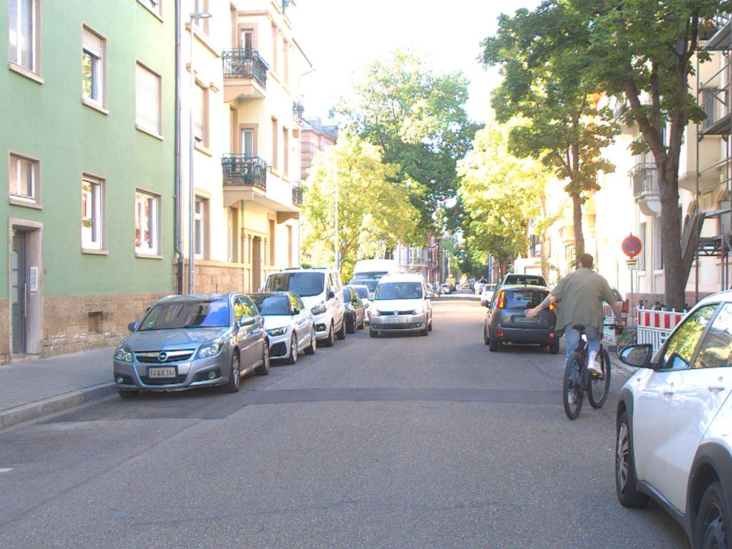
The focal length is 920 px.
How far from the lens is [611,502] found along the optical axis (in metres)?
6.46

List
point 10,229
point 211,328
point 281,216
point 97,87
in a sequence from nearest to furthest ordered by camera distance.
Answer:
point 211,328 → point 10,229 → point 97,87 → point 281,216

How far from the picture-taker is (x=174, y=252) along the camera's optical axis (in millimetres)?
25384

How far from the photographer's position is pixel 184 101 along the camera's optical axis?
2609cm

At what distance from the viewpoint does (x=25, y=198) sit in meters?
17.1

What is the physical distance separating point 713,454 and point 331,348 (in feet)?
60.5

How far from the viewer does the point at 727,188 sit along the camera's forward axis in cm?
2486

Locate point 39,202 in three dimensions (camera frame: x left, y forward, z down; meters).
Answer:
(6.16, 17.50, -1.29)

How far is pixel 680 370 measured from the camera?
18.4ft

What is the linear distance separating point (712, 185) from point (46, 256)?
18.0 metres

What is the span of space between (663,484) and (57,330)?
48.0 ft

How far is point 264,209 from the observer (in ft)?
119

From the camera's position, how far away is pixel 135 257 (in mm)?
22354

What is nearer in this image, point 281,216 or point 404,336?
point 404,336

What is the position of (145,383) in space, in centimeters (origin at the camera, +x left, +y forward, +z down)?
(308, 1292, 145)

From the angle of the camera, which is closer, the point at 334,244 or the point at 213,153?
the point at 213,153

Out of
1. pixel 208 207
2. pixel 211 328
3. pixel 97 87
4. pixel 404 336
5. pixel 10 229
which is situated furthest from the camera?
pixel 208 207

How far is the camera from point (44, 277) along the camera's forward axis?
57.6 feet

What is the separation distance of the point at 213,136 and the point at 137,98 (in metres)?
6.75

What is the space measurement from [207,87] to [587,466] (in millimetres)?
23159

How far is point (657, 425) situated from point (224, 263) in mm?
25547

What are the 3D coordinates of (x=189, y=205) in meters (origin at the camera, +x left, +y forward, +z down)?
(5.10, 26.70, -1.89)
